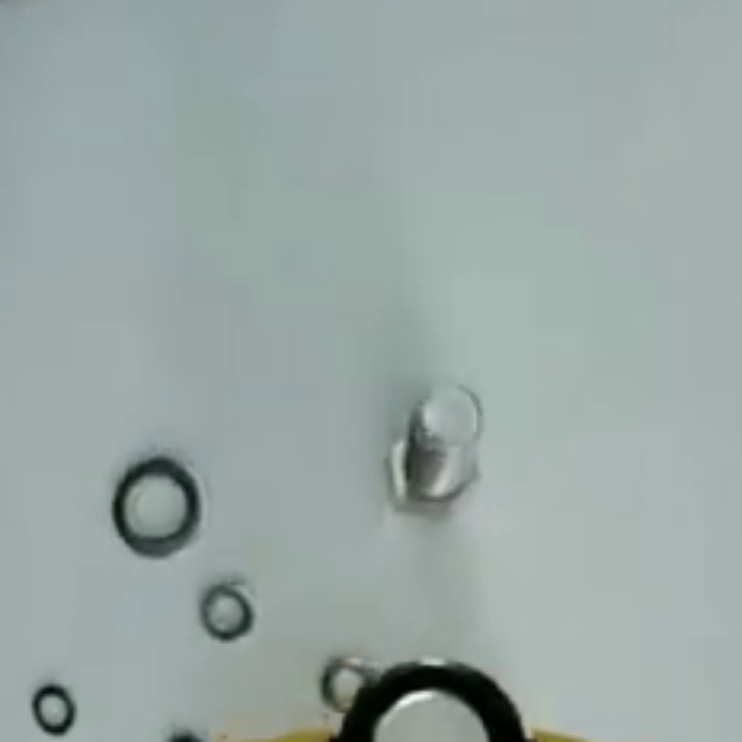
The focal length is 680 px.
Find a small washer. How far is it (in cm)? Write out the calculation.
Location: (158, 478)
Edge pixels: (156, 455), (156, 558)
Size in pixels = 558 - 455 = 103 px
Real size ≈ 3.7 cm
Distance = focal length × real size / size in pixels = 680 × 3.7 / 103 = 24.4 cm
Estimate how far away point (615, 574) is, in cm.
22.7
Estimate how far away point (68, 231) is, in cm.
25.9
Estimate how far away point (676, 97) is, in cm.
28.8
